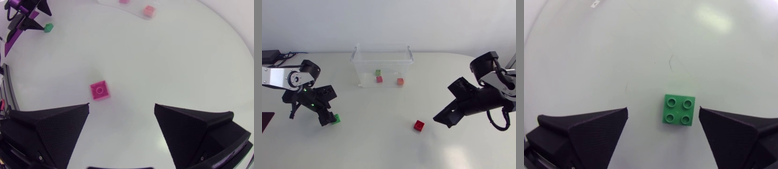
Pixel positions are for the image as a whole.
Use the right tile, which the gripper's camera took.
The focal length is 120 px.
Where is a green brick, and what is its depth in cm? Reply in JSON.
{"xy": [678, 108], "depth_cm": 12.3}
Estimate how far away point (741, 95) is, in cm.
13.3
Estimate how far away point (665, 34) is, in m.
0.151
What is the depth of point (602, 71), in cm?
15.5
